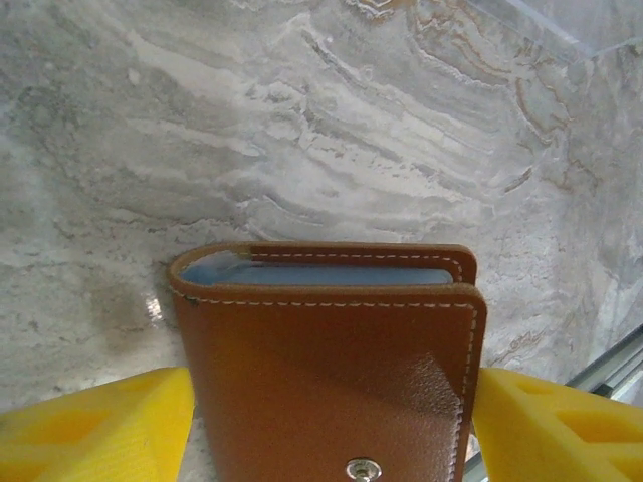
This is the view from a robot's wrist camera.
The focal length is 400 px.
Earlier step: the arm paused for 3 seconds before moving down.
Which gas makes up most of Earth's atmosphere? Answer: Nitrogen makes up most of Earth's atmosphere.
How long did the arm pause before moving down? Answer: It paused for 3 seconds.
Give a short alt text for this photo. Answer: Brown wallet between yellow gripper fingers
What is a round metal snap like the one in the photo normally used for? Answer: It is used to fasten something closed.
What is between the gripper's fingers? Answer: A brown leather wallet with pale stitching is between the fingers.
